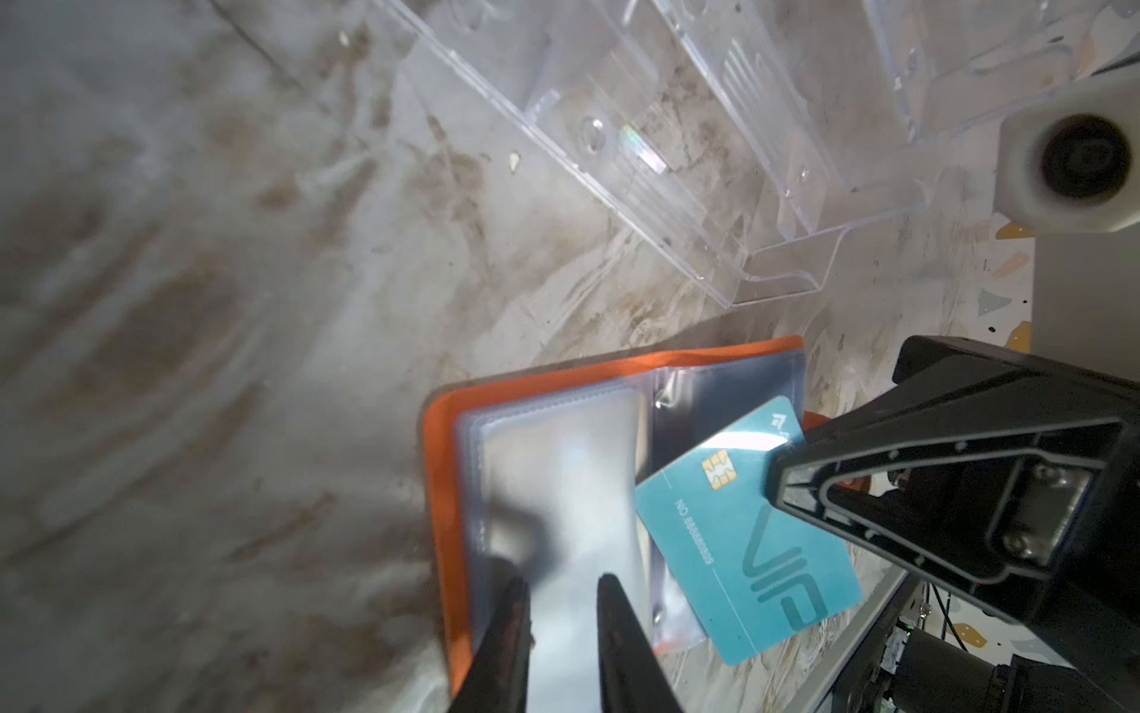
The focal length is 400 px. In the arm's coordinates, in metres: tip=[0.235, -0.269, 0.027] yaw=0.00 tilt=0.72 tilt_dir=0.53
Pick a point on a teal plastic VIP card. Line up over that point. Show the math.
Teal plastic VIP card: pixel (766, 575)
Going straight down, the gripper lands at: (531, 581)
Offset right in the picture ≈ 0.080 m
Offset up in the picture ≈ -0.018 m
Picture right, in the arm's axes = (cos(yaw), sin(yaw)) = (cos(0.00), sin(0.00)) = (1.000, 0.000)
Picture up, in the arm's axes = (-sin(yaw), cos(yaw)) = (0.000, 1.000)
Move = offset right × picture right + offset up × picture up = 0.080 × (1.000, 0.000) + (-0.018) × (0.000, 1.000) = (0.080, -0.018) m
Target = tip + move = (0.235, -0.269) + (0.080, -0.018) = (0.315, -0.287) m
Length of the move = √(0.080² + (-0.018)²) = 0.082 m
Already lined up (within 0.02 m)? 0.082 ≥ 0.02, so no
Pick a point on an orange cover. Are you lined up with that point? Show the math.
Orange cover: pixel (457, 402)
Going straight down, the gripper lands at: (531, 581)
Offset right in the picture ≈ -0.016 m
Offset up in the picture ≈ 0.045 m
Picture right, in the arm's axes = (cos(yaw), sin(yaw)) = (cos(0.00), sin(0.00)) = (1.000, 0.000)
Picture up, in the arm's axes = (-sin(yaw), cos(yaw)) = (0.000, 1.000)
Move = offset right × picture right + offset up × picture up = -0.016 × (1.000, 0.000) + 0.045 × (0.000, 1.000) = (-0.016, 0.045) m
Target = tip + move = (0.235, -0.269) + (-0.016, 0.045) = (0.219, -0.224) m
Length of the move = √((-0.016)² + 0.045²) = 0.048 m
Lined up (within 0.02 m)? 0.048 ≥ 0.02, so no
